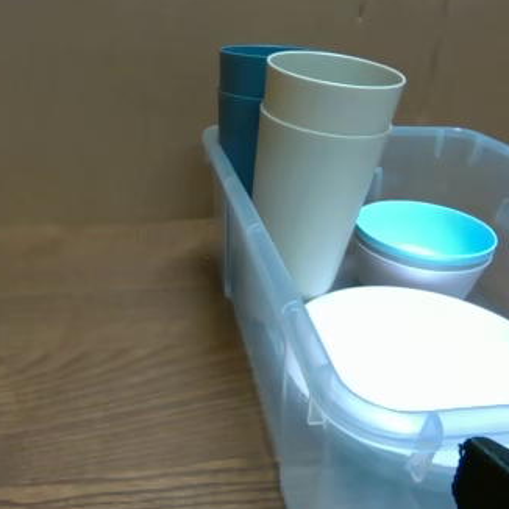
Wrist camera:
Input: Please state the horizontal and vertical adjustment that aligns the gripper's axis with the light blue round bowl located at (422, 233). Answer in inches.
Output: right by 7.6 in, down by 3.9 in
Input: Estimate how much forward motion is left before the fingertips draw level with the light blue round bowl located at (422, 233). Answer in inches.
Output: about 14.4 in
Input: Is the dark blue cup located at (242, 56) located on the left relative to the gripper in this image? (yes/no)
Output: no
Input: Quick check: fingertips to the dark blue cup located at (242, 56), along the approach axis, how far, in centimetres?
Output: about 33.8 cm
